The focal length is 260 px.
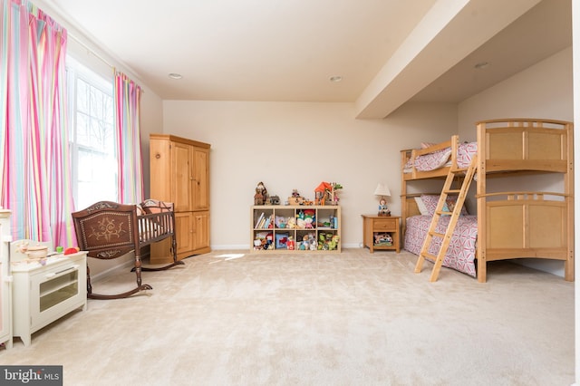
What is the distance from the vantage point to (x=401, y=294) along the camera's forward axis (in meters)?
2.40

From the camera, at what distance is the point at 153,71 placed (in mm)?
3396

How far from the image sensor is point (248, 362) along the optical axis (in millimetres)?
1416

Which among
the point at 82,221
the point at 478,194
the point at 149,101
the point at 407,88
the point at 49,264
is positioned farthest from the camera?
the point at 149,101

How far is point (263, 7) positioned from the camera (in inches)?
86.5

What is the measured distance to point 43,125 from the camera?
2.07 meters

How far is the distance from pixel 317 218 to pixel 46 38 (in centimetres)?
369

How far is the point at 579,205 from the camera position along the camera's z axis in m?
1.12

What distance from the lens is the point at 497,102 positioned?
3.85 metres

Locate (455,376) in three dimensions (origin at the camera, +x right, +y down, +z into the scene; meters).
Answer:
(0.82, 0.91, 1.31)

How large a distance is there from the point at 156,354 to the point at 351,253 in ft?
10.2

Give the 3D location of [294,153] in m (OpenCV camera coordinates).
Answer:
(0.09, -0.68, 4.54)

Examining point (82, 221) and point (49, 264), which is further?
point (82, 221)

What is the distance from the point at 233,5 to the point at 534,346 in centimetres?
317

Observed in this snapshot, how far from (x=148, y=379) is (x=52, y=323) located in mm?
1140

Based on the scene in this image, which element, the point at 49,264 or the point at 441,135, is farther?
the point at 441,135

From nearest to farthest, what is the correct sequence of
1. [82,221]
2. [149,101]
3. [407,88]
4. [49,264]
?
[49,264], [82,221], [407,88], [149,101]

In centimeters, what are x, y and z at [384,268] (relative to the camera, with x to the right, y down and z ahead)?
(116, 93, 323)

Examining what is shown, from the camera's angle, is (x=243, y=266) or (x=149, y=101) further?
(x=149, y=101)

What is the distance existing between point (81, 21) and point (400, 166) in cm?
454

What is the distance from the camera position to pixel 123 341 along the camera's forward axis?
1.63 meters

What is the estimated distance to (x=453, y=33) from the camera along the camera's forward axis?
2092mm

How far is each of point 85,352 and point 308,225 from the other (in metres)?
3.08
